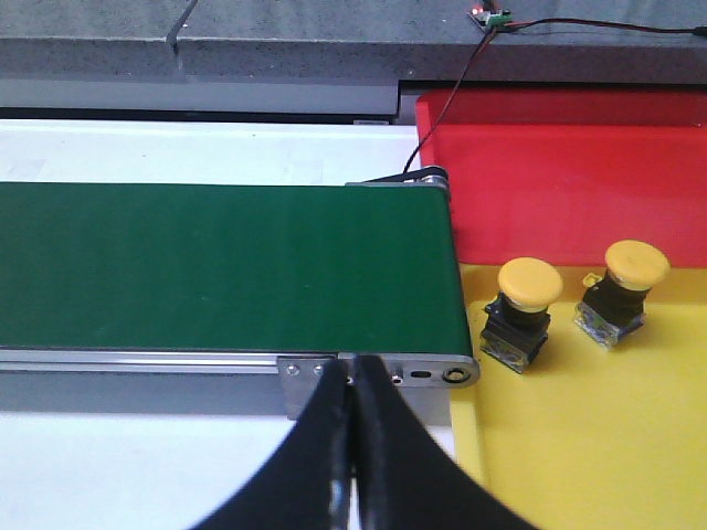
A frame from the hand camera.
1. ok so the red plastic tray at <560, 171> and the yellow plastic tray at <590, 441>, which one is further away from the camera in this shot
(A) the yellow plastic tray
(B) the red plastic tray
B
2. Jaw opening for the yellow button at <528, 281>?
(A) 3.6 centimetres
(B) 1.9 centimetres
A
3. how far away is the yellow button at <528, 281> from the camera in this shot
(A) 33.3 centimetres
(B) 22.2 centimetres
A
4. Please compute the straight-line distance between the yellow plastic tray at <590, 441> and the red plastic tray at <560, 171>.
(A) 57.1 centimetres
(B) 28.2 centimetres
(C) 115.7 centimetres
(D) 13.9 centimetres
B
